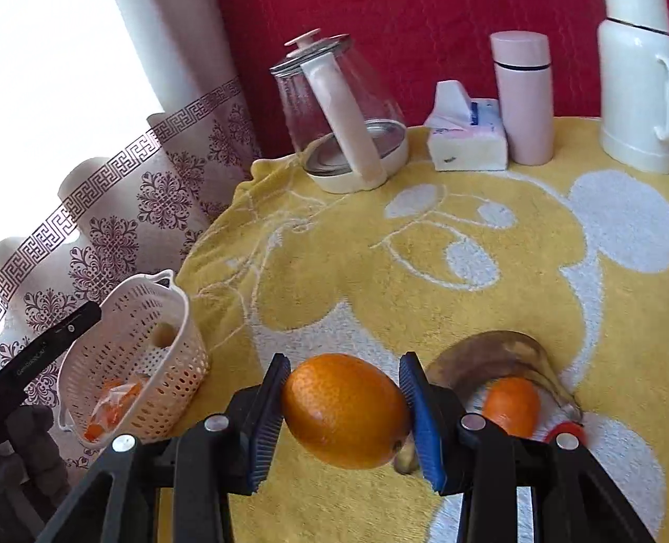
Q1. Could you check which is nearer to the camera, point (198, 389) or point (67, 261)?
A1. Of point (198, 389) and point (67, 261), the shallower in depth is point (198, 389).

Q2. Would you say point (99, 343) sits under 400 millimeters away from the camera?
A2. yes

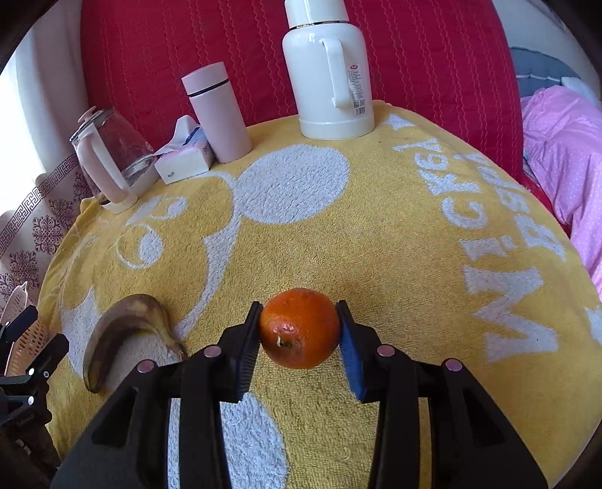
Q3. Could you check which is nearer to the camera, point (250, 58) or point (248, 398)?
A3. Of point (250, 58) and point (248, 398), the shallower in depth is point (248, 398).

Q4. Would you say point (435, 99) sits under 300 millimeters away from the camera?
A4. no

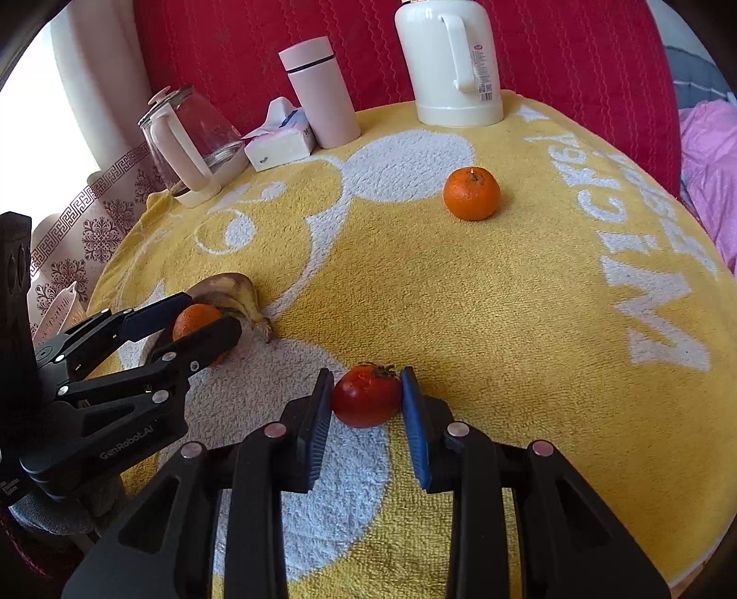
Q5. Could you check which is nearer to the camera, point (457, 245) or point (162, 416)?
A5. Of point (457, 245) and point (162, 416), the shallower in depth is point (162, 416).

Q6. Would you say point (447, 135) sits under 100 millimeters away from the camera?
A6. no

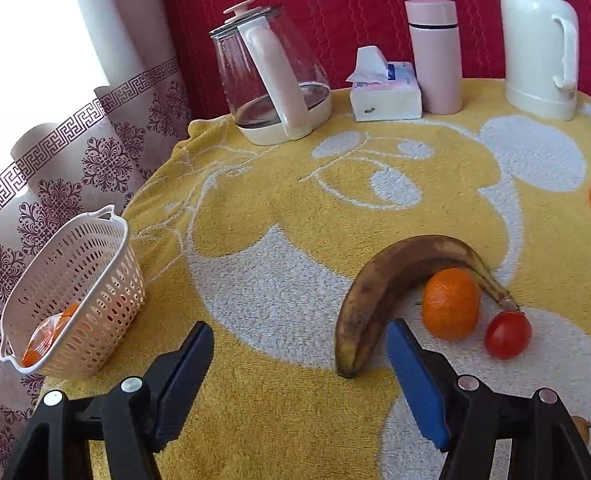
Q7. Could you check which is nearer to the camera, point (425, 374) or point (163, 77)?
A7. Of point (425, 374) and point (163, 77), the shallower in depth is point (425, 374).

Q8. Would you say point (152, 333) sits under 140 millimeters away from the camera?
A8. no

